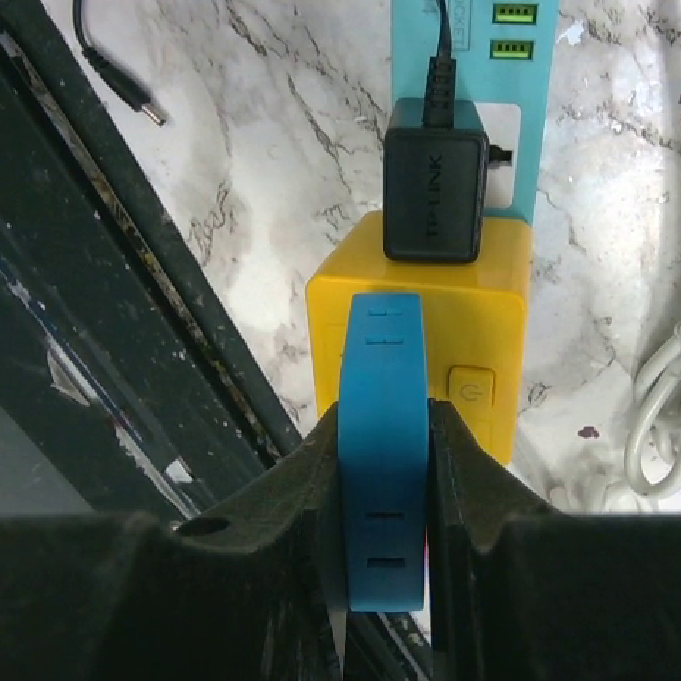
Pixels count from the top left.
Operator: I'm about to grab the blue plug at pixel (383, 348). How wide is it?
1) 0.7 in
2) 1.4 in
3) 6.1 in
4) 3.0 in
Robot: 1
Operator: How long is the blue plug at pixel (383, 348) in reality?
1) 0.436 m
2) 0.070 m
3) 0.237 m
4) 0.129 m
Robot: 2
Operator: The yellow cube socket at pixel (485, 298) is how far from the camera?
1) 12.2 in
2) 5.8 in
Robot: 2
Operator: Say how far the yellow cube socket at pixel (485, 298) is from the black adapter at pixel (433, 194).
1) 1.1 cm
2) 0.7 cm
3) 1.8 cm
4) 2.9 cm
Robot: 4
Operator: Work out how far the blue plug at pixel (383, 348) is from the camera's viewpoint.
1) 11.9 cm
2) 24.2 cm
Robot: 1
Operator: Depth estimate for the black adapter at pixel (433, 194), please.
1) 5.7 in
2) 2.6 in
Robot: 1
